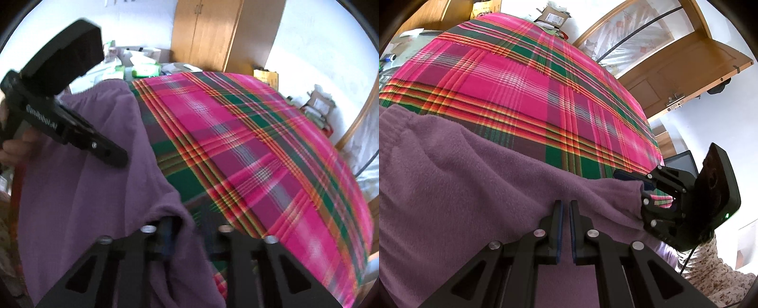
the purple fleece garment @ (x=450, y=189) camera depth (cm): 6.0
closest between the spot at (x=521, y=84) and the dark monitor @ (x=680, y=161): spot at (x=521, y=84)
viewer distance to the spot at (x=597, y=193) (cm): 15.0
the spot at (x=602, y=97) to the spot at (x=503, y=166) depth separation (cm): 20.5
